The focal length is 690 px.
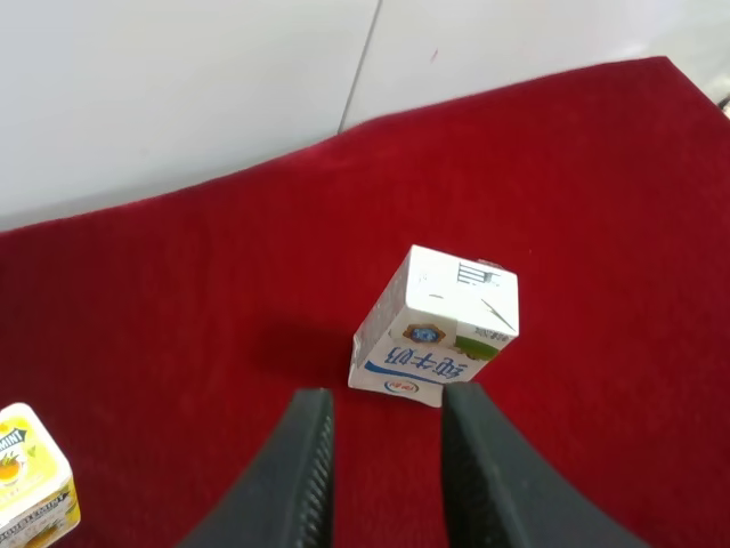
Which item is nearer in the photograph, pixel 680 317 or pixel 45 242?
pixel 45 242

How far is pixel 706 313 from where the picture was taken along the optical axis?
0.563m

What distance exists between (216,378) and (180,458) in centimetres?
5.1

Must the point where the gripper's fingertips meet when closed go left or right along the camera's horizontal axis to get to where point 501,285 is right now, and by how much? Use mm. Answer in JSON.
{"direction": "right", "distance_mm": 69}

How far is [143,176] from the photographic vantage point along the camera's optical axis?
491 mm

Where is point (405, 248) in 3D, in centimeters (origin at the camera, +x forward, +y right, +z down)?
(51.3, 2.7, -2.0)

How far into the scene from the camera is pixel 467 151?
0.594m

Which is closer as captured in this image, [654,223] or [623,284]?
[623,284]

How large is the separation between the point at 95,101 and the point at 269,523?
394 mm

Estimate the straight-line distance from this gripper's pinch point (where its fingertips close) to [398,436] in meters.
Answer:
0.317

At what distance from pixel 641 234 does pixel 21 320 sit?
1.564 feet

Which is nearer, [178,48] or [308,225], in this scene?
[178,48]

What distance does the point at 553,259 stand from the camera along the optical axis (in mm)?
549

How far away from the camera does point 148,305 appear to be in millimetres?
431

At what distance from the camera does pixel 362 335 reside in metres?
0.432

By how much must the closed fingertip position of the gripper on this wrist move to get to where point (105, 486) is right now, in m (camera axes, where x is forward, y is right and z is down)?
(0.247, -0.141, 0.083)

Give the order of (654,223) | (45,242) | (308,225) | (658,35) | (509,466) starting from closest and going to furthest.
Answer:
(509,466) < (45,242) < (308,225) < (654,223) < (658,35)

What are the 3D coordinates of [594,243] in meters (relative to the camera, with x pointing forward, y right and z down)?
(0.573, 0.185, -0.026)

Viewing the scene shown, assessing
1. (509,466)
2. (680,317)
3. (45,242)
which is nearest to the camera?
(509,466)

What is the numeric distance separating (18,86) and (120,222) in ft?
0.349

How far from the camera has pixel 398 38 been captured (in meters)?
0.526

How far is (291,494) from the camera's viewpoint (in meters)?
0.087

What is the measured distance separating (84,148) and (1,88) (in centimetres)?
7.1

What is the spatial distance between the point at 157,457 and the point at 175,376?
0.049 m

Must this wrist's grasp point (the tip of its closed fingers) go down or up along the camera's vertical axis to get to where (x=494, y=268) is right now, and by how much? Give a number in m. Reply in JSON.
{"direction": "up", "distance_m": 0.031}

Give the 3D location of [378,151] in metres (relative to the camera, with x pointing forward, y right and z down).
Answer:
(0.563, 0.008, -0.100)

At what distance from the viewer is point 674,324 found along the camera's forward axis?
0.546 metres
